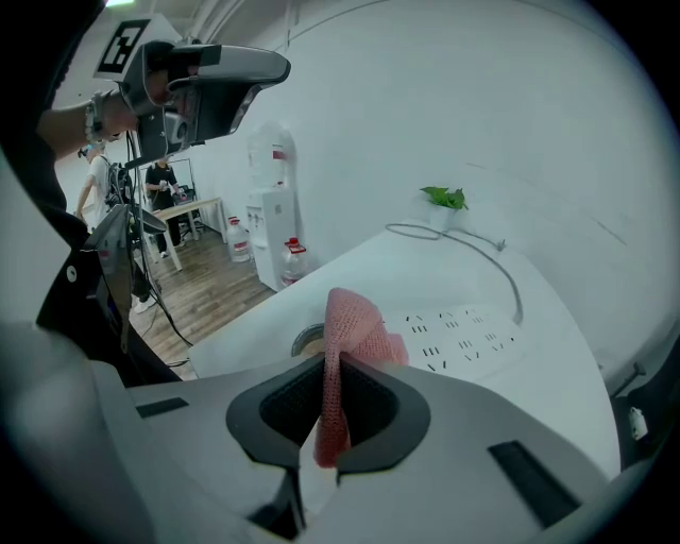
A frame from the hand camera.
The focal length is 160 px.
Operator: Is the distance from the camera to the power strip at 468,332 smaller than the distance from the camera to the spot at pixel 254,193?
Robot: yes
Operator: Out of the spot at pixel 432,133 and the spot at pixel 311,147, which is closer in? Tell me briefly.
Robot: The spot at pixel 432,133 is closest.
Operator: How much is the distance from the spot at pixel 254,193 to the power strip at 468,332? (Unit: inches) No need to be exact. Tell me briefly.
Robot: 52 in
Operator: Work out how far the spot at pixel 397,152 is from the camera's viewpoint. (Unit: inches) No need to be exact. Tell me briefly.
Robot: 26 in, roughly.
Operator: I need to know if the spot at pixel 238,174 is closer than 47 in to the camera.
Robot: no
